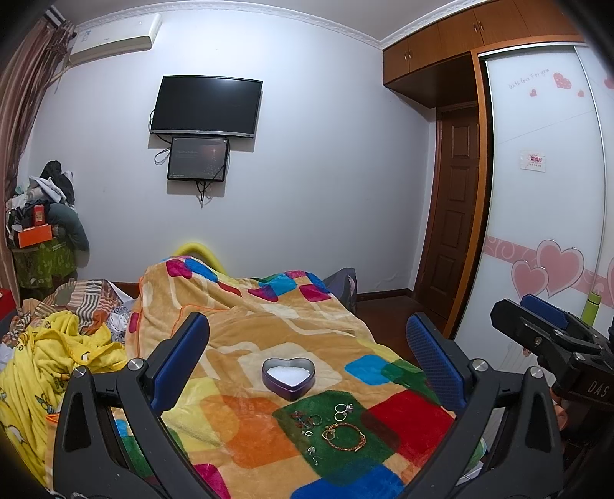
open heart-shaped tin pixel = [289, 378]
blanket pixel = [246, 330]
